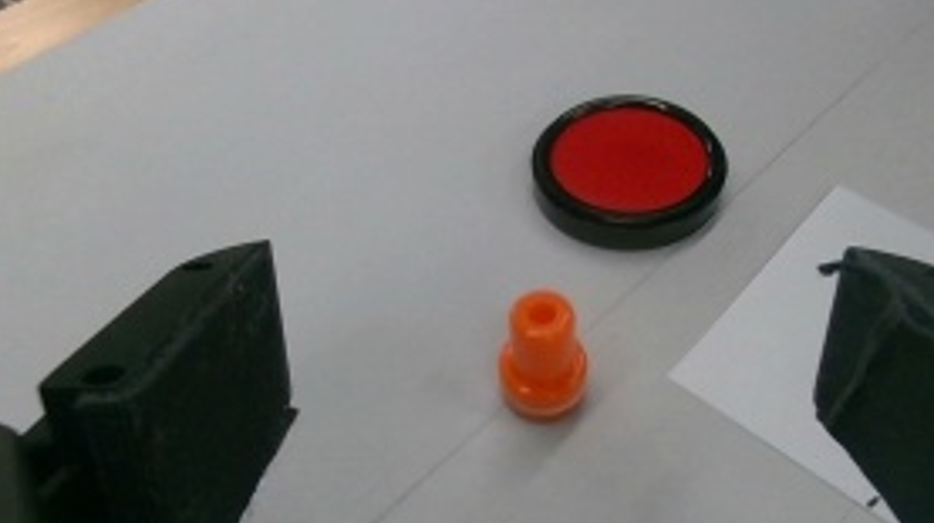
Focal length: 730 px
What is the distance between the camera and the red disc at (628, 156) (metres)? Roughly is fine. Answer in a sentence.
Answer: The depth of the red disc at (628, 156) is 0.26 metres.
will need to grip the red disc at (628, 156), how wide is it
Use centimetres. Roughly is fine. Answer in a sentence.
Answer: The red disc at (628, 156) has a width of 5 centimetres.
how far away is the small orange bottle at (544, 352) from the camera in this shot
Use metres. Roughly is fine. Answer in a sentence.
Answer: The small orange bottle at (544, 352) appears at a camera distance of 0.20 metres.
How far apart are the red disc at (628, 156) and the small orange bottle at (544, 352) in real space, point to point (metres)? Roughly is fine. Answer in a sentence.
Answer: A string stretched from the red disc at (628, 156) to the small orange bottle at (544, 352) would measure 0.10 metres.
